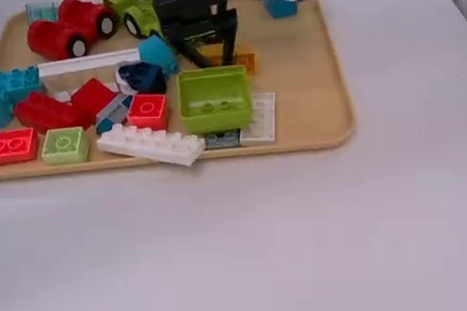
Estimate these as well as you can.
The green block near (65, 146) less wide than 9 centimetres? yes
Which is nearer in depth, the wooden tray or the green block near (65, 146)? the green block
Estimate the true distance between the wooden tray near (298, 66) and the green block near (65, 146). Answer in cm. 25.5 centimetres
